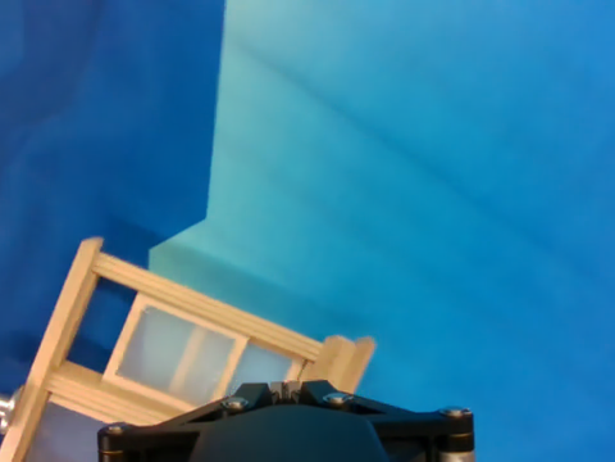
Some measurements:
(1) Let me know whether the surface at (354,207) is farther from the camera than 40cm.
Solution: No.
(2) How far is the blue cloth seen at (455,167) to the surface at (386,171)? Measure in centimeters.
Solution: 3.4cm.
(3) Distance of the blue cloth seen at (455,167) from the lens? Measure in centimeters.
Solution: 28.5cm.
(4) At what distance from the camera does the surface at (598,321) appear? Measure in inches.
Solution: 12.0in.
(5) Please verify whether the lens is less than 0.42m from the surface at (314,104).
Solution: Yes.
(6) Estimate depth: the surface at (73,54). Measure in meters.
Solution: 0.263m.
